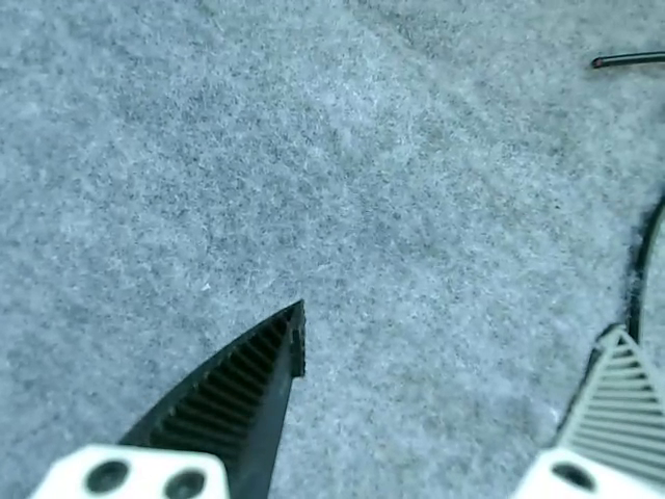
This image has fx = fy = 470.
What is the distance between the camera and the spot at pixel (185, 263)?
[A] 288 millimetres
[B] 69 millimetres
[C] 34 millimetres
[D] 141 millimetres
D
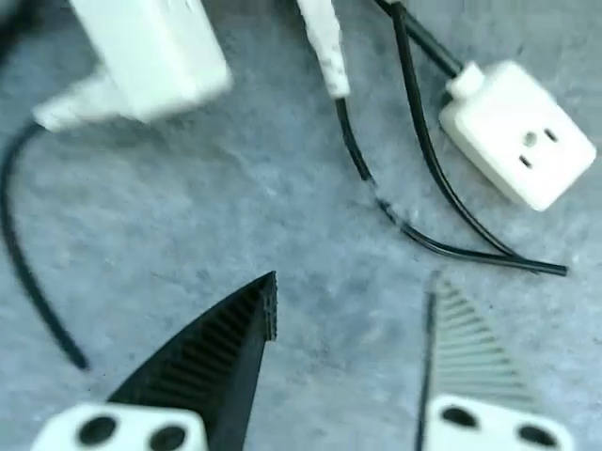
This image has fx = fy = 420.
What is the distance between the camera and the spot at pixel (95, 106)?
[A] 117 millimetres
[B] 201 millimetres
A
